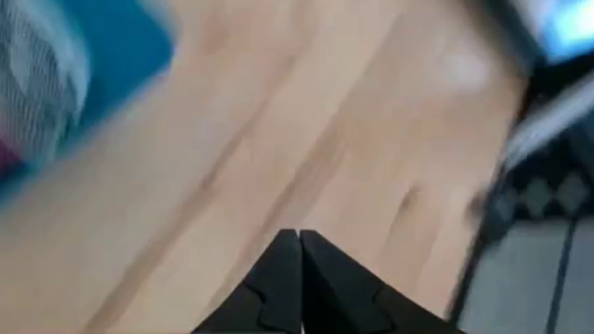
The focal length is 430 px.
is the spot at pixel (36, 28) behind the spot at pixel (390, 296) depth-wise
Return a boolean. true
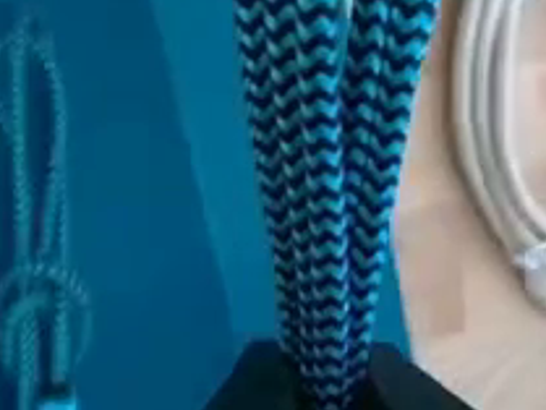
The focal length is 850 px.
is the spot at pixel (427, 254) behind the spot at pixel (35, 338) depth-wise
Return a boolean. true
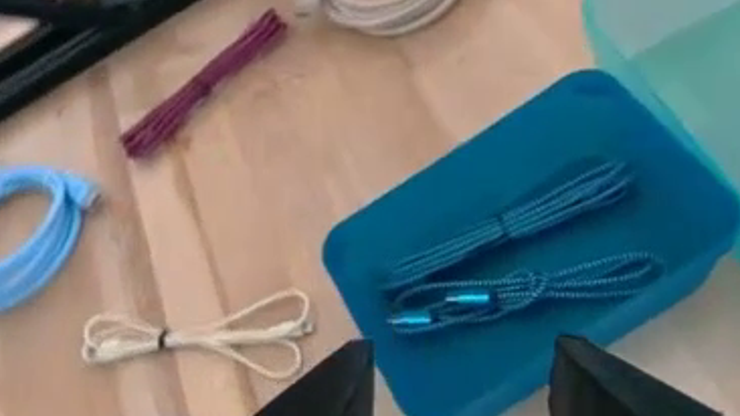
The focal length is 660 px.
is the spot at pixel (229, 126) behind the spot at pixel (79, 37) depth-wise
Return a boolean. false
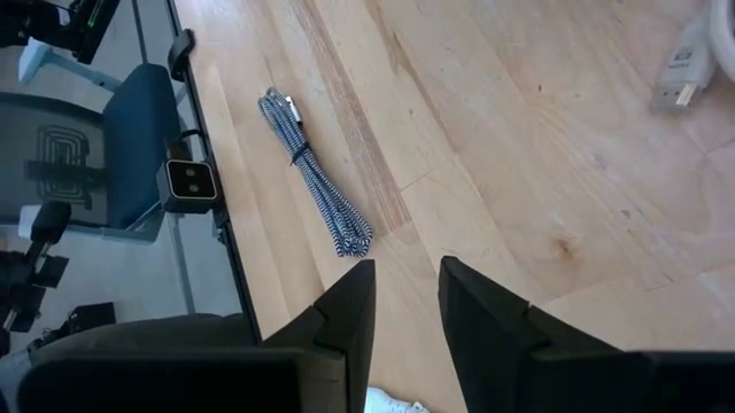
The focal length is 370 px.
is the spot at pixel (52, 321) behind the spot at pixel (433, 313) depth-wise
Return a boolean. true
